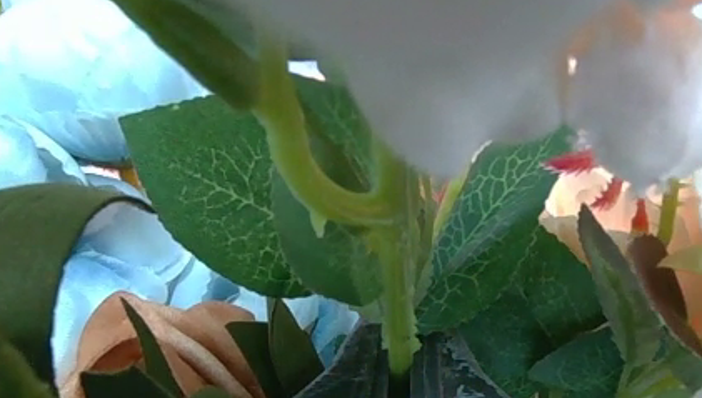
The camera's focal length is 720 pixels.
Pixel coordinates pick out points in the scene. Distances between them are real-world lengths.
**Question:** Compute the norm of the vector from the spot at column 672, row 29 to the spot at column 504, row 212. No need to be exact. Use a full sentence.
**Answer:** In the real scene, the spot at column 672, row 29 and the spot at column 504, row 212 are separated by 2in, point to point.

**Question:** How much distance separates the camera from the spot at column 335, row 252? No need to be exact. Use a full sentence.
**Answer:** From where the picture was taken, the spot at column 335, row 252 is about 4in away.

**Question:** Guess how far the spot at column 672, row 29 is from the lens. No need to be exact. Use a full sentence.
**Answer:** The spot at column 672, row 29 is at a depth of 3in.

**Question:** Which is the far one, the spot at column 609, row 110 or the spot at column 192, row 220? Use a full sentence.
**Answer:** Of the spot at column 609, row 110 and the spot at column 192, row 220, the one farther from the camera is the spot at column 192, row 220.

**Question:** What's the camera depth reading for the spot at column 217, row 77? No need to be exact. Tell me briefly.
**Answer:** The spot at column 217, row 77 sits 3in from the camera.

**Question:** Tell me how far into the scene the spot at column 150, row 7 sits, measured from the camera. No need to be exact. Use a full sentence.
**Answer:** The spot at column 150, row 7 has a depth from the camera of 3in.

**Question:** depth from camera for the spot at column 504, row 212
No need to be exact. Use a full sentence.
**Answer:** In this image, the depth of the spot at column 504, row 212 is roughly 4in.

